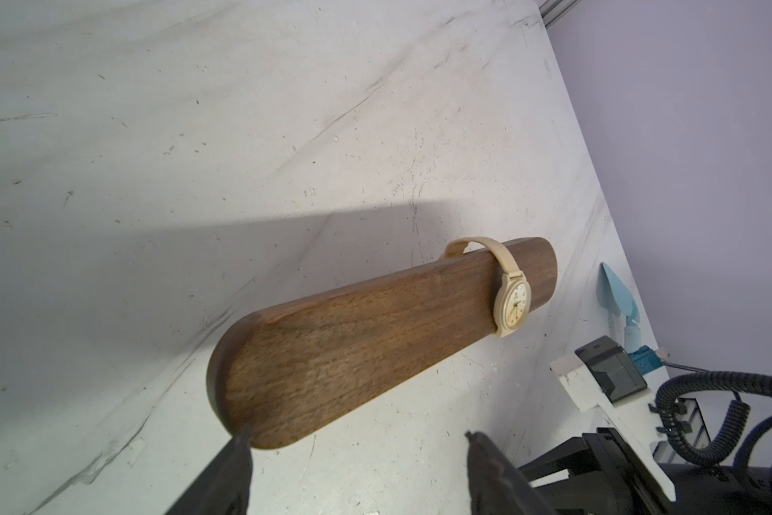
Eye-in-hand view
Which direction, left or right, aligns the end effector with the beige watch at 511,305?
right

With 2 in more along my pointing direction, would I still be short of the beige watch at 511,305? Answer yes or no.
yes

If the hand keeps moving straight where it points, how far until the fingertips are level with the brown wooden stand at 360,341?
2.2 in

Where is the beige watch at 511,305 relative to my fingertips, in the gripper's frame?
right 3.6 in, then down 1.0 in, then forward 4.4 in

